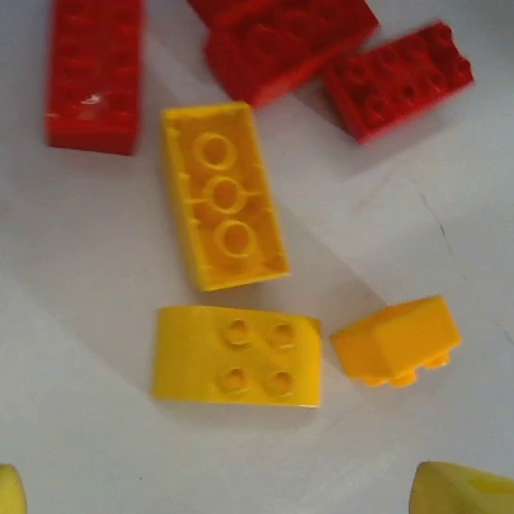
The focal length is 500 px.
Question: If the image were spun a whole turn in its own plane, would the yellow brick at 212,158 lie to the right or left of the red lego brick at 383,85?
Answer: left

Question: If this image had been mistakenly mirrored left-to-right, on which side of the red lego brick at 383,85 would the yellow brick at 212,158 appear, left or right?
Answer: right

